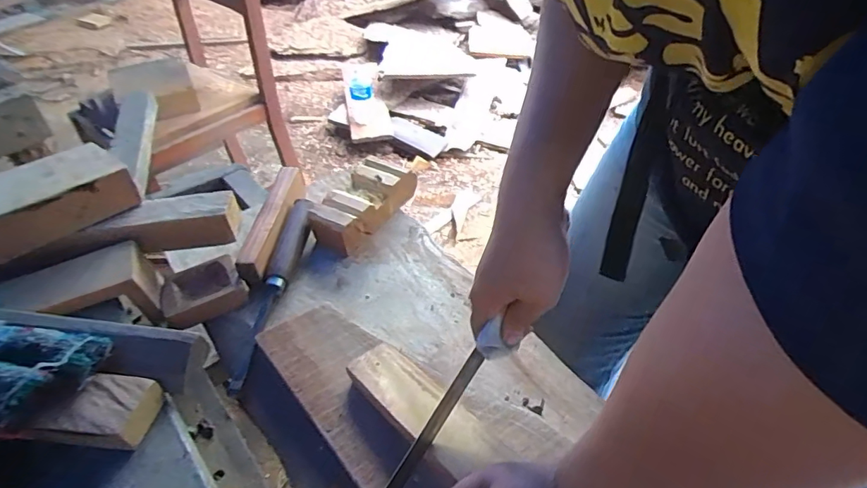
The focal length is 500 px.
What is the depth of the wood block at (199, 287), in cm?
55.5
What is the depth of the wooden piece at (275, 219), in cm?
60.7
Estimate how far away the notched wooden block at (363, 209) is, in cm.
64.4
